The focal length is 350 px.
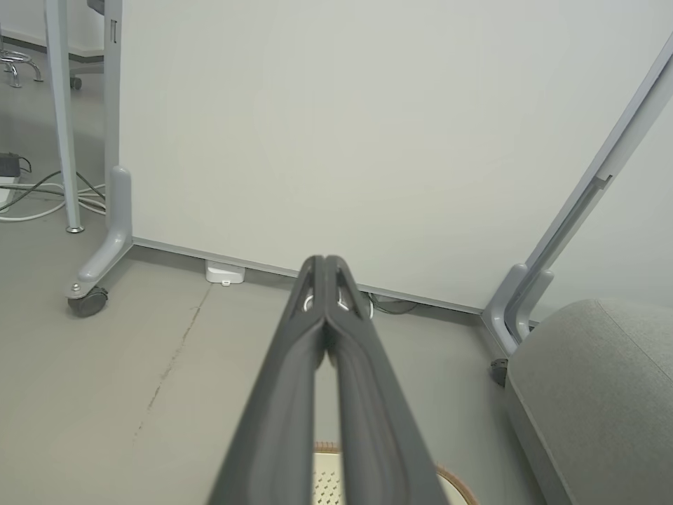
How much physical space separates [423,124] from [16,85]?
87.19 inches

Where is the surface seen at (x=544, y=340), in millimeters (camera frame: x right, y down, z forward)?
(387, 164, 638)

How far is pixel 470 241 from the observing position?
2.732 ft

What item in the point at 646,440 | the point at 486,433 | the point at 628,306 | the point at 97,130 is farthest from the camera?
the point at 97,130

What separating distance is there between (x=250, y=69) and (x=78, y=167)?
972 mm

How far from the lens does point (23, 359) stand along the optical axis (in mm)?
564

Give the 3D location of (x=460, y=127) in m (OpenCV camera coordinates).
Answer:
(0.252, -0.254, 0.685)

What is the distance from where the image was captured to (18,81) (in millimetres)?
1730

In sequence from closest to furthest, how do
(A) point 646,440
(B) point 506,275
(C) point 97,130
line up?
(A) point 646,440
(B) point 506,275
(C) point 97,130

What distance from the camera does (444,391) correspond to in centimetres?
77.7

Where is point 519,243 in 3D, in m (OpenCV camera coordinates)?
(0.451, -0.023, 0.840)

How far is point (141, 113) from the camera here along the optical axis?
650mm

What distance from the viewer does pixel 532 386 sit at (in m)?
0.629

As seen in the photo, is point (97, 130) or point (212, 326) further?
point (97, 130)

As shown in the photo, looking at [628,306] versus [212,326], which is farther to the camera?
[212,326]

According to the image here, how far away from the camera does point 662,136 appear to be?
27.59 inches

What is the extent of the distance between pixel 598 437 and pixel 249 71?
814 millimetres

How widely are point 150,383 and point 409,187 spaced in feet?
2.074

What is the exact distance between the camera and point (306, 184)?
74.0cm

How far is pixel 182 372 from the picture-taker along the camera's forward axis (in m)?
0.633

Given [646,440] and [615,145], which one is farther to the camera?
[615,145]

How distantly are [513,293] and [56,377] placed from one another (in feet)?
3.307

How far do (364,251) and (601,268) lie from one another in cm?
63.1
